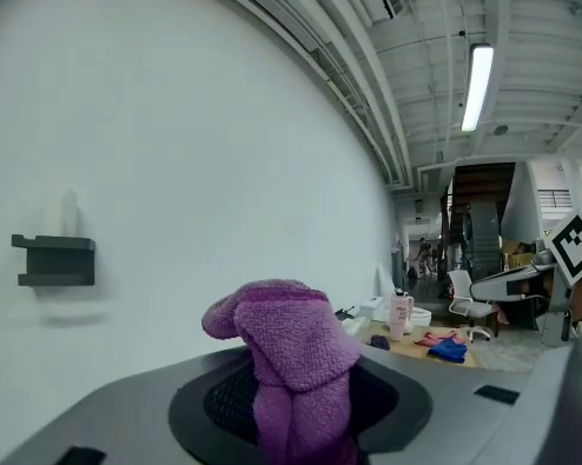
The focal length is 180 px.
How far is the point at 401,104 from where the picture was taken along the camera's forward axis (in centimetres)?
172.0

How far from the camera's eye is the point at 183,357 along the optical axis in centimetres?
35.8

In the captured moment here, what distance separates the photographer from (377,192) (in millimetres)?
2292

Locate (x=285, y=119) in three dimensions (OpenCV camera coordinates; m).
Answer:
(-0.031, -0.576, 0.845)

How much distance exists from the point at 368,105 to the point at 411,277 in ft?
12.292

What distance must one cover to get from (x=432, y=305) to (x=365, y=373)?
3.070m

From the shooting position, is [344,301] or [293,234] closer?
[293,234]

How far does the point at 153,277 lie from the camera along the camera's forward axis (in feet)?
1.163

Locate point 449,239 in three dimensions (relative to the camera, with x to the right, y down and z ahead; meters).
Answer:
(3.643, 0.052, 3.257)

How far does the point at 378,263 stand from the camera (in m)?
1.973

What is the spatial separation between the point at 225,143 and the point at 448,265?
14.364ft

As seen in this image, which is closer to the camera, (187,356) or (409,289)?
(187,356)

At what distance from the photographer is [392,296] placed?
0.762 m

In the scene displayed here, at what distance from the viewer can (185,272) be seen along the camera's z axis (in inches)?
16.38

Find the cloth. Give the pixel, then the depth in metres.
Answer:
(297, 367), 0.059 metres

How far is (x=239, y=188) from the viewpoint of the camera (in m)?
0.589

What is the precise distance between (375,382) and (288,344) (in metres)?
0.039

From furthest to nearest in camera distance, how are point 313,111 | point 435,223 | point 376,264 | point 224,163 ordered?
point 435,223
point 376,264
point 313,111
point 224,163
